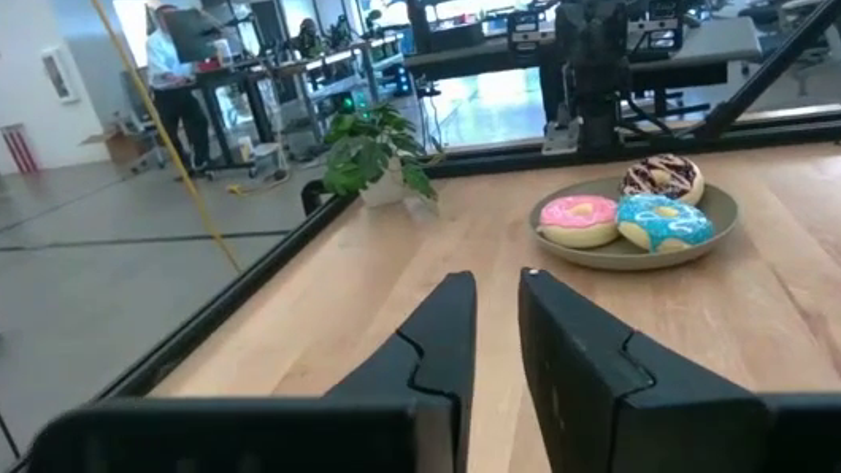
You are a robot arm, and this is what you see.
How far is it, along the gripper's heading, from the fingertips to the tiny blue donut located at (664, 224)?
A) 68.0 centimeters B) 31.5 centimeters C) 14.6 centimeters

B) 31.5 centimeters

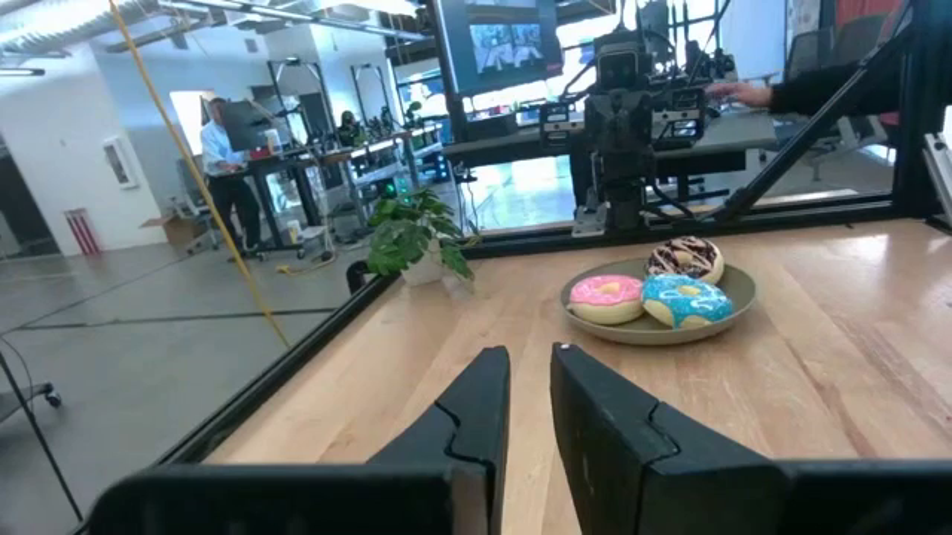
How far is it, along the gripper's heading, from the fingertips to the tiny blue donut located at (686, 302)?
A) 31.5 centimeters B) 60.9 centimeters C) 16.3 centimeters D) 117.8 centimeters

A) 31.5 centimeters

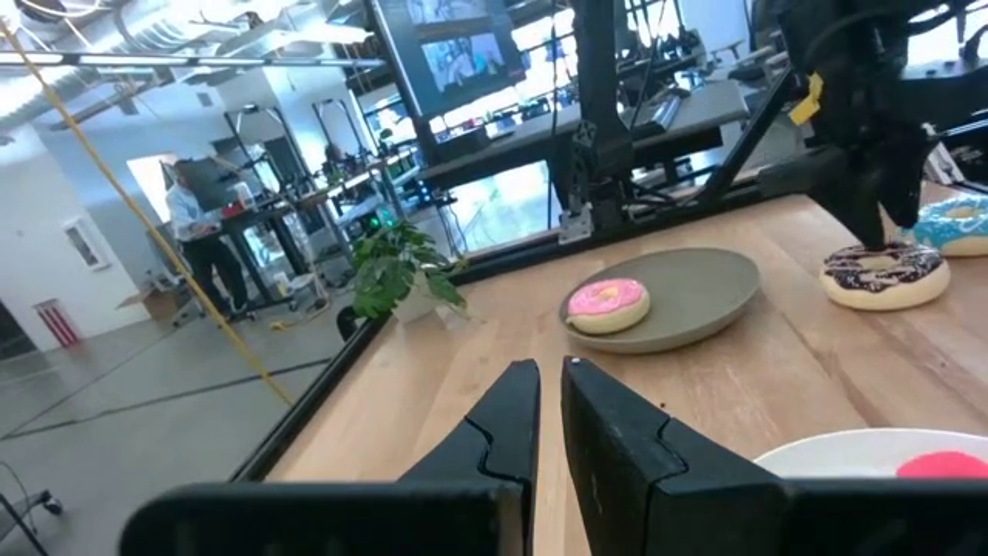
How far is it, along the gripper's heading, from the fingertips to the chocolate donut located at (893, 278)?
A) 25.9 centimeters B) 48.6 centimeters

A) 25.9 centimeters

